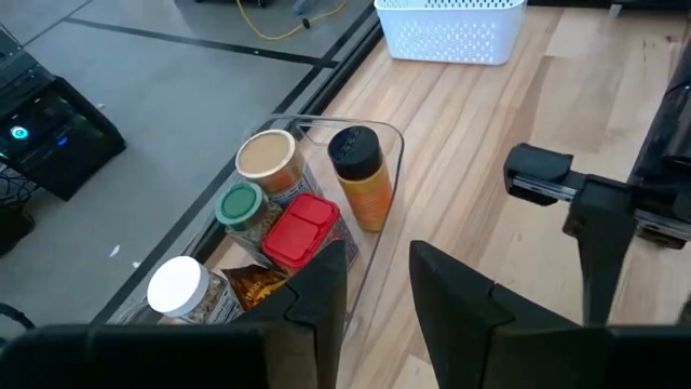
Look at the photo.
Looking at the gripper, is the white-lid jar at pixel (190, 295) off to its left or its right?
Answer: It's left for the white-lid jar at pixel (190, 295).
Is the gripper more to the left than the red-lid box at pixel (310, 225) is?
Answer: No
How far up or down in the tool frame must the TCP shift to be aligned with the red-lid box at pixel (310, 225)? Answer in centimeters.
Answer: The up/down move of the end effector in its own frame that lines it up with the red-lid box at pixel (310, 225) is 6.8 centimeters down.
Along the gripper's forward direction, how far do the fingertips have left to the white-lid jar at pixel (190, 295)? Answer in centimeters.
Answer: Estimated 11.9 centimeters.
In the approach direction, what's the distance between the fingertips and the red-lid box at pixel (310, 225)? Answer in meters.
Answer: 0.175 meters from the fingertips.
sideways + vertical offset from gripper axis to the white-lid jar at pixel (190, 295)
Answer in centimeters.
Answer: The gripper should go 12.7 centimeters to the left and 9.9 centimeters down.
